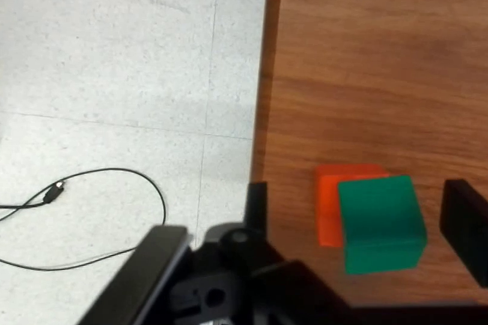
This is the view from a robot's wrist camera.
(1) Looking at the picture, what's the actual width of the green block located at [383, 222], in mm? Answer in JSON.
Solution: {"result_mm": 30}
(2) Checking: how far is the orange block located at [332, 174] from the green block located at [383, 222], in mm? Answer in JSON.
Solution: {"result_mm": 30}
